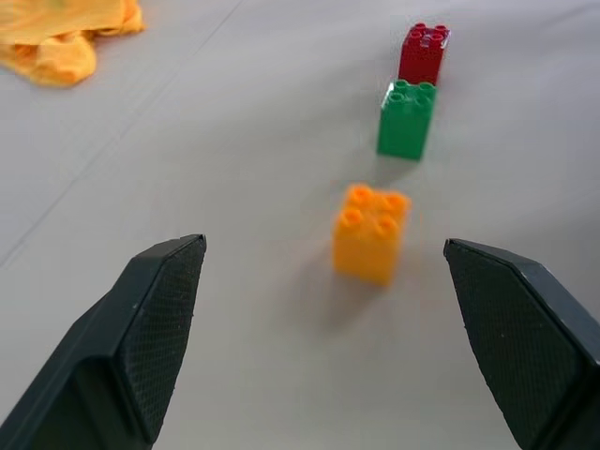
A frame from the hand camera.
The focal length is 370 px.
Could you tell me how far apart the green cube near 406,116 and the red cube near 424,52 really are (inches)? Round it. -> 3
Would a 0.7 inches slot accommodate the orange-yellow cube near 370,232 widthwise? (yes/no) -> No
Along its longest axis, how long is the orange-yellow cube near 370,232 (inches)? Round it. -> 2
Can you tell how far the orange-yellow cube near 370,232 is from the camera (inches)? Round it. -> 7
